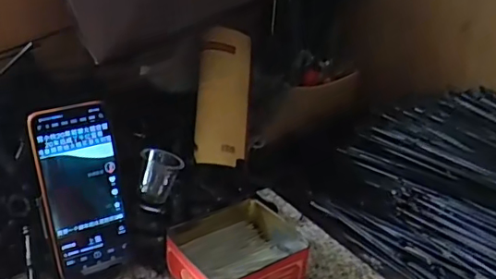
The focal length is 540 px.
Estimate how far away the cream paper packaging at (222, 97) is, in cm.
75.3
